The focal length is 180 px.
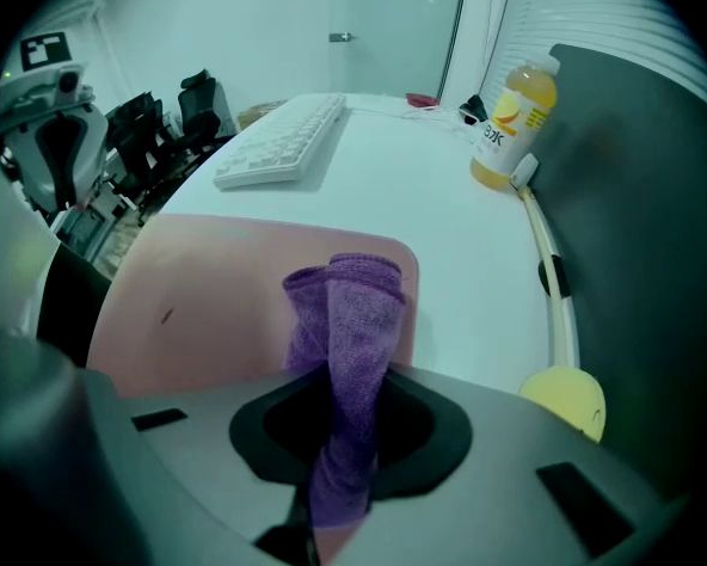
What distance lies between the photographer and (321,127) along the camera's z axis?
222mm

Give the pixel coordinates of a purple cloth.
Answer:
(345, 331)

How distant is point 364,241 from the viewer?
165mm

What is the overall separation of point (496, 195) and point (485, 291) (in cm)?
16.9

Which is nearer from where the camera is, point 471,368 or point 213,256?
point 471,368

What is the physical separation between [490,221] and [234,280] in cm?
28.7

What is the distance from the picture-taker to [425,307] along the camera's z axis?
0.465 ft

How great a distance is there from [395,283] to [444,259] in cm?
8.7

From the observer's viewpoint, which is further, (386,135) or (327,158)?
(386,135)

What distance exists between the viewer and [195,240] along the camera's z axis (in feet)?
0.55

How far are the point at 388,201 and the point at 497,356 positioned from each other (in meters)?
0.19

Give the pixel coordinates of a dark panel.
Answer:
(641, 211)

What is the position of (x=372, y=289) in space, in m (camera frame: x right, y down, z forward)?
(0.010, 0.004, 0.098)

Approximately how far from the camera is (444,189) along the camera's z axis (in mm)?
203

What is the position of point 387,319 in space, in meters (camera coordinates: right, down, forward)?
(0.018, 0.019, 0.094)

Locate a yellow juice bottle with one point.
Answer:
[514, 122]

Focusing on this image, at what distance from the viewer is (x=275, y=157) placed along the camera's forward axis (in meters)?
0.18

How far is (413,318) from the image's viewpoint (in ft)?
0.45

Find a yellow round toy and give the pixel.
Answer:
(564, 403)

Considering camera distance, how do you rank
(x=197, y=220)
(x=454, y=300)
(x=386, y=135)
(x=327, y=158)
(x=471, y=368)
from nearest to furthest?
(x=471, y=368) < (x=454, y=300) < (x=197, y=220) < (x=327, y=158) < (x=386, y=135)

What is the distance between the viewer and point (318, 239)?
0.17 m
